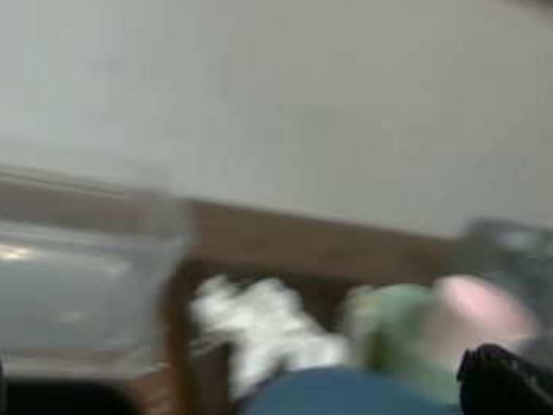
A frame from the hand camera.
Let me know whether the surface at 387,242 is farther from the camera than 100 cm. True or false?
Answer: False
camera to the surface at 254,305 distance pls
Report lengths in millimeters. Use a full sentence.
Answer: In this image, the depth of the surface at 254,305 is roughly 420 mm.
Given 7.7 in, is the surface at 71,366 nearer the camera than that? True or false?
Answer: False
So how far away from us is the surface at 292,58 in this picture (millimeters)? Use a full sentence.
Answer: The z-distance from the camera to the surface at 292,58 is 629 mm.
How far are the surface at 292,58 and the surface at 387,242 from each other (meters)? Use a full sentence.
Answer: Taking depth into account, the surface at 292,58 and the surface at 387,242 are 0.284 m apart.
